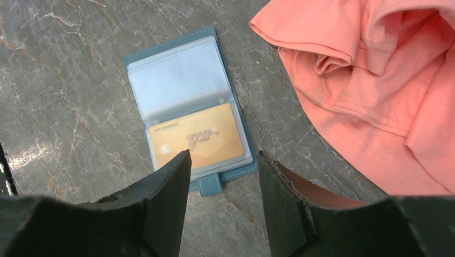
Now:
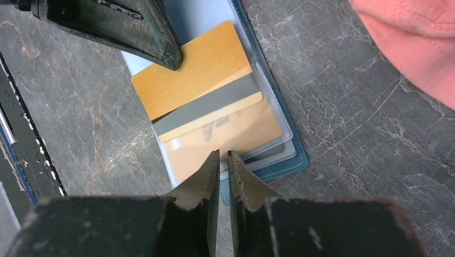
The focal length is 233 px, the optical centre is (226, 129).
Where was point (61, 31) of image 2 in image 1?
[61, 36]
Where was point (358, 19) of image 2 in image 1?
[294, 91]
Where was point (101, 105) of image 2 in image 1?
[91, 108]
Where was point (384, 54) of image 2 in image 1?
[305, 112]
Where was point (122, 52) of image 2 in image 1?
[128, 68]
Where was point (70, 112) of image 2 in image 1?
[49, 107]
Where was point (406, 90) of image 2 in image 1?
[313, 133]
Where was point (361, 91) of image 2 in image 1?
[292, 130]
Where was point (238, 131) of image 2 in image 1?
[218, 144]
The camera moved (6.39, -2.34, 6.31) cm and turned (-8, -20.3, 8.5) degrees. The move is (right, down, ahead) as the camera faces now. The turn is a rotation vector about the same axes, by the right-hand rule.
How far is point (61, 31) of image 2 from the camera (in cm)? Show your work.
In image 1: (61, 36)
Lens distortion: small
With the camera's turn undone = (61, 36) rotated by (8, 20.3, -8.5) degrees = (146, 33)
Disparity in x = 146 - 61 = 85 px
Pixels from centre = 146 - 226 = -80 px
Depth = (focal length · move right - pixels from centre · move ahead) / disparity = (233 · 6.39 - (-80) · 6.31) / 85 = (1488.87 - (-504.8)) / 85 = 1993.67 / 85 = 23.5 cm
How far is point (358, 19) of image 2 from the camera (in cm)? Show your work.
In image 1: (294, 91)
Lens distortion: small
With the camera's turn undone = (294, 91) rotated by (8, 20.3, -8.5) degrees = (393, 26)
Disparity in x = 393 - 358 = 35 px
Pixels from centre = 393 - 226 = 167 px
Depth = (focal length · move right - pixels from centre · move ahead) / disparity = (233 · 6.39 - 167 · 6.31) / 35 = (1488.87 - 1053.77) / 35 = 435.1 / 35 = 12.4 cm
